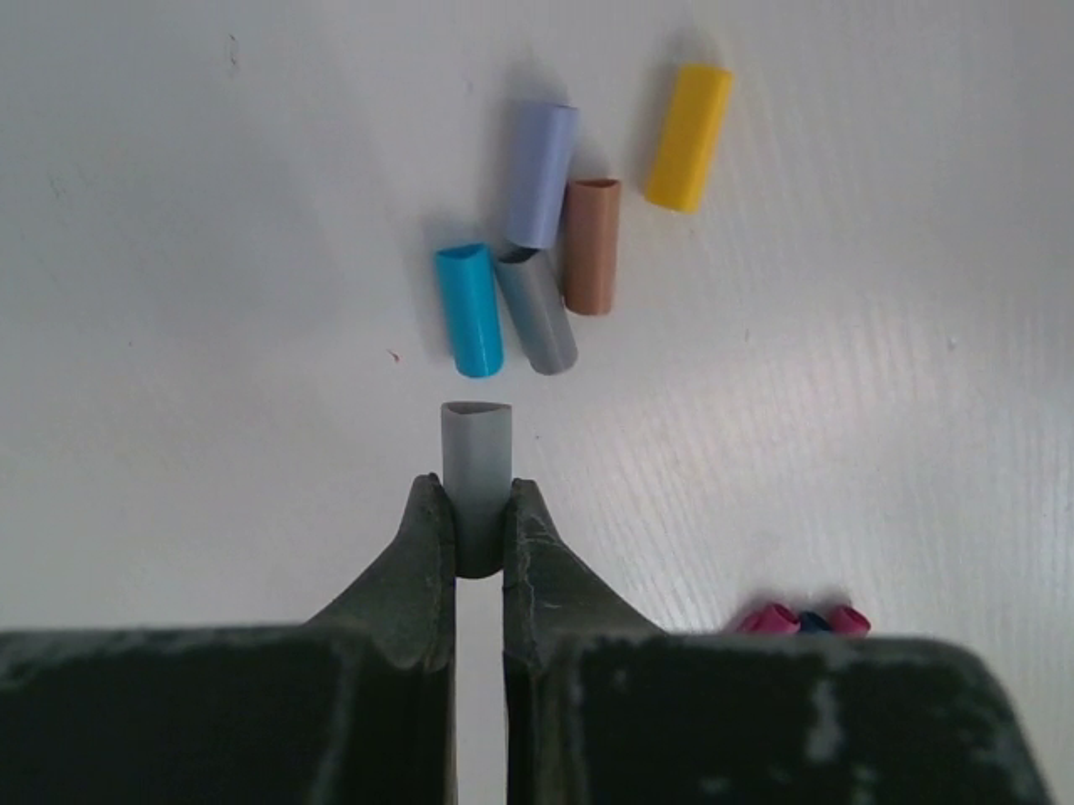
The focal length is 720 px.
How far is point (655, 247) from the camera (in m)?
0.17
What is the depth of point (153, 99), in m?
0.15
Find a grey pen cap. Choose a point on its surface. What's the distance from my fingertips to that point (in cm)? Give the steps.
Where the fingertips would meet: at (486, 491), depth ≈ 14.9 cm
Grey pen cap: at (477, 440), depth ≈ 12.1 cm
Forward = object depth − fingertip depth = 12.1 − 14.9 = -2.8 cm
Right of the fingertips ≈ -0.1 cm
Down from the fingertips ≈ -1.2 cm
Total distance = √(forward² + right² + down²) = √((-2.8)² + (-0.1)² + (-1.2)²) = 3.0 cm
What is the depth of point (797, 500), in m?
0.22
